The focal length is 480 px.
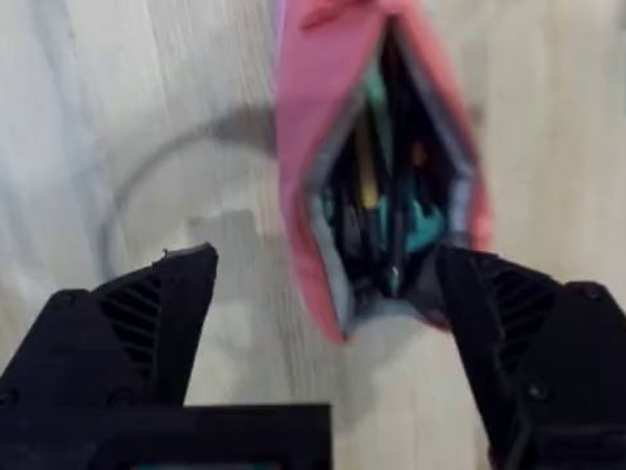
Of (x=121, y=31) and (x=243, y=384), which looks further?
(x=243, y=384)

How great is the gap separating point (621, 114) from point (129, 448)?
0.335 meters

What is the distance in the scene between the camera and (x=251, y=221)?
1.035ft

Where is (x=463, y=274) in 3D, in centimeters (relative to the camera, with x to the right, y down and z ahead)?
(5.2, 1.4, 16.2)

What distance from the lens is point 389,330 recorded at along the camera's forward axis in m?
0.340

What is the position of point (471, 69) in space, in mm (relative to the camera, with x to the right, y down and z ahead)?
(98, -102, 292)

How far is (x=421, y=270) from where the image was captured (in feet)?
0.960

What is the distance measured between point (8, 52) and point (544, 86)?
1.068 ft

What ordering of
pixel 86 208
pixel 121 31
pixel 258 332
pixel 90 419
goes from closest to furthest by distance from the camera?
pixel 90 419 → pixel 121 31 → pixel 86 208 → pixel 258 332

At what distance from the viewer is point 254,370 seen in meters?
0.346

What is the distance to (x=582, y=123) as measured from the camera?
0.303 meters

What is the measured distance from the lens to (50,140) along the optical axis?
29.8 cm

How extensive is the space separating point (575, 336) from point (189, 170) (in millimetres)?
244

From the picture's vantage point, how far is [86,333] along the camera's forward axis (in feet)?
0.424

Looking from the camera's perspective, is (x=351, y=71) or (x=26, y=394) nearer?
(x=26, y=394)

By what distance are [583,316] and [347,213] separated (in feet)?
0.579

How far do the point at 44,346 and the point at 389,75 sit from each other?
0.673 feet

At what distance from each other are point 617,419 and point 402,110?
192mm

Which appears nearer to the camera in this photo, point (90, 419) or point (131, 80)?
point (90, 419)

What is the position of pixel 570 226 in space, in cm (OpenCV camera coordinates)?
(17.6, -0.6, 32.3)

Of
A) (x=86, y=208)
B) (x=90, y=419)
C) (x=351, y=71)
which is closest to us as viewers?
(x=90, y=419)

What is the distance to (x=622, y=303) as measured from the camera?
0.340 m

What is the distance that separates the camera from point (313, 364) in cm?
34.6
